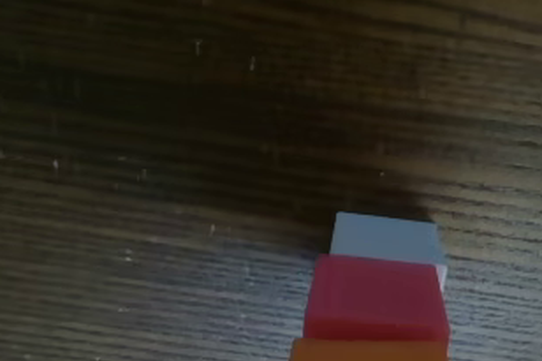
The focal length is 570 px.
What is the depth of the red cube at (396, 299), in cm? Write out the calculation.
Real size ≈ 2.5 cm
Endpoints: (310, 295), (444, 302)
Size in pixels = sqrt((444 - 310)^2 + (302 - 295)^2) = 134 px
Distance from the camera = focal length * real size / size in pixels = 570 * 2.5 / 134 = 10.6 cm
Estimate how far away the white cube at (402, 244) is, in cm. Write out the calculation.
Real size ≈ 2.8 cm
Endpoints: (335, 224), (443, 257)
Size in pixels = sqrt((443 - 335)^2 + (257 - 224)^2) = 113 px
Distance from the camera = focal length * real size / size in pixels = 570 * 2.8 / 113 = 14.1 cm
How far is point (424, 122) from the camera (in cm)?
13.8
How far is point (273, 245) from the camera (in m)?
0.151
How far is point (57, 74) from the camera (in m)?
0.135
